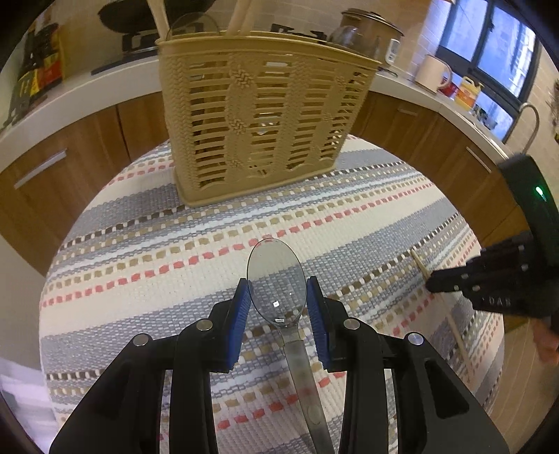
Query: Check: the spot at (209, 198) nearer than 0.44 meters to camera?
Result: Yes
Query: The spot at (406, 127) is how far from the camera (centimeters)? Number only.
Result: 64.5
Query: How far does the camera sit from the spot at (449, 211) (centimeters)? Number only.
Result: 27.0
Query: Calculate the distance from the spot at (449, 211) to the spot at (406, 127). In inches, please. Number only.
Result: 22.1
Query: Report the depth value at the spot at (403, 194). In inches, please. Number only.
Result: 10.3
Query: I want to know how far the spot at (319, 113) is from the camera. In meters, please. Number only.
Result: 0.167
